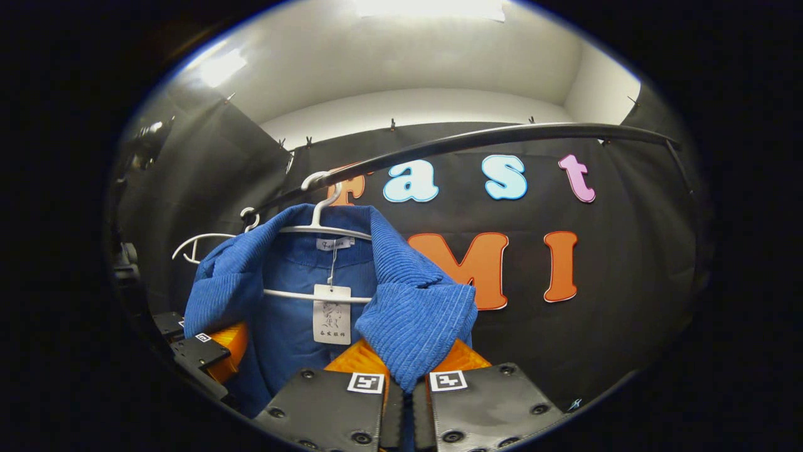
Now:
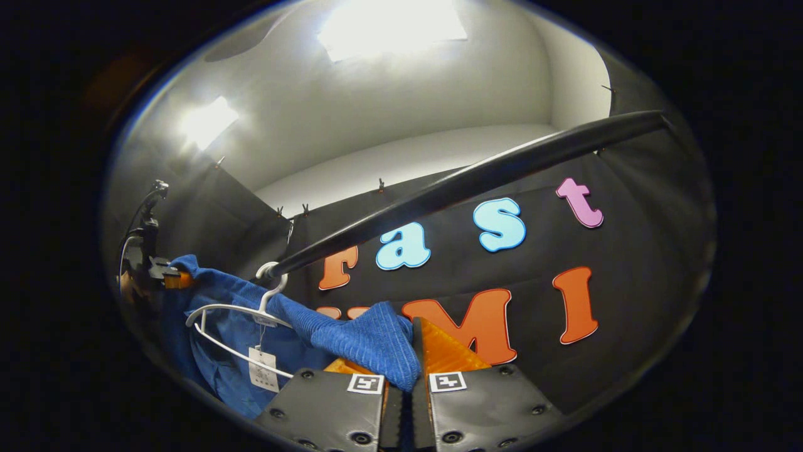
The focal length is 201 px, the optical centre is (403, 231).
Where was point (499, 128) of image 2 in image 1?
[513, 96]
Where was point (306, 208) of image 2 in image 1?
[309, 141]
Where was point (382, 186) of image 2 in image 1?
[394, 125]
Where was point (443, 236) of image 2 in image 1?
[451, 177]
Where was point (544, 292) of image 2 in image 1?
[536, 245]
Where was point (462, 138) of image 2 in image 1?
[474, 96]
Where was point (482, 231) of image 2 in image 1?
[488, 179]
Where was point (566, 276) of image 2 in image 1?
[556, 236]
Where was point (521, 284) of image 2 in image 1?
[517, 233]
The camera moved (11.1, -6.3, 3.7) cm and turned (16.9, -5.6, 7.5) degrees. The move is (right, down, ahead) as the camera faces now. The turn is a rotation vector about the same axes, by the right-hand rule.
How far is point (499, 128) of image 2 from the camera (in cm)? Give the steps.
Match in image 1: (513, 96)
Lens distortion: too large to triangulate
Estimated depth ~ 172.7 cm
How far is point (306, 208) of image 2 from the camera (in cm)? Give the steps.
Match in image 1: (309, 141)
Lens distortion: too large to triangulate
Estimated depth ~ 131.9 cm
